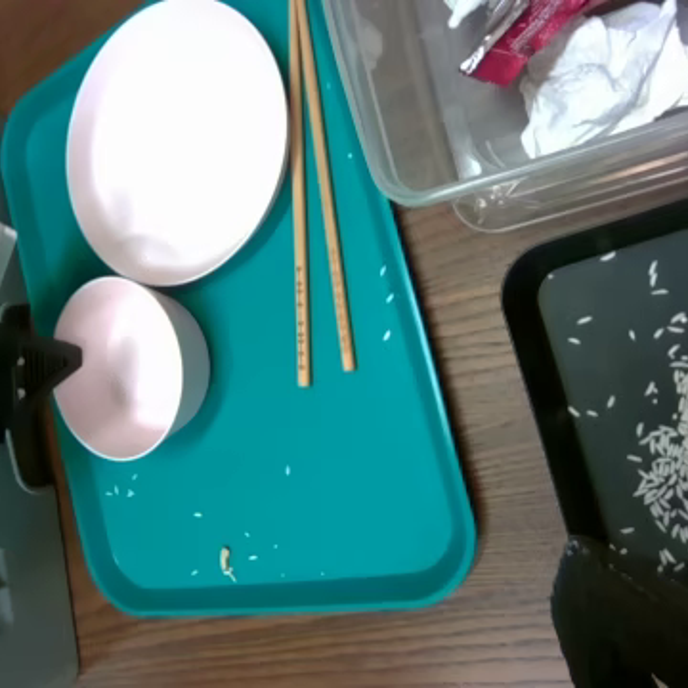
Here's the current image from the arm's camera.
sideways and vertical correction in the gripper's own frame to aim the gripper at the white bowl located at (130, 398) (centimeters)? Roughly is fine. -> Left by 9 cm, then down by 16 cm
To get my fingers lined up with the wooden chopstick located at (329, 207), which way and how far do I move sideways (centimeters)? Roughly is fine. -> Right by 4 cm
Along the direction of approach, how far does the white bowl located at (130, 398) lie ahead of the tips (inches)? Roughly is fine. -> 13 in
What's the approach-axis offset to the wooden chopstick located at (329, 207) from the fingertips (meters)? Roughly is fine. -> 0.30 m
